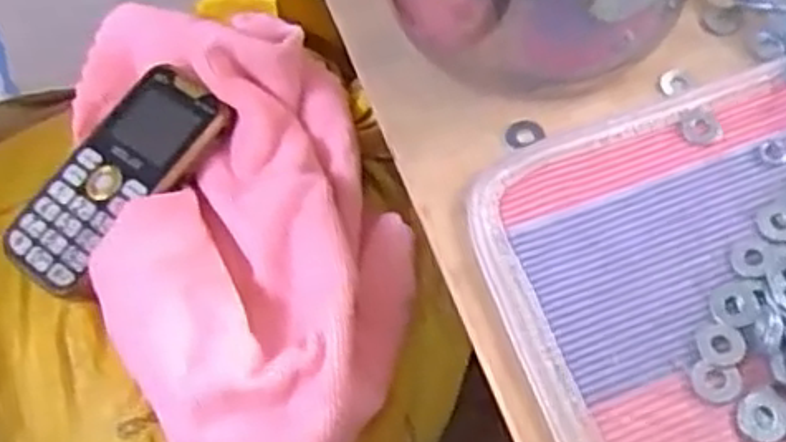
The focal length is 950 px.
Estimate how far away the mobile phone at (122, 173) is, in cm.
48.9
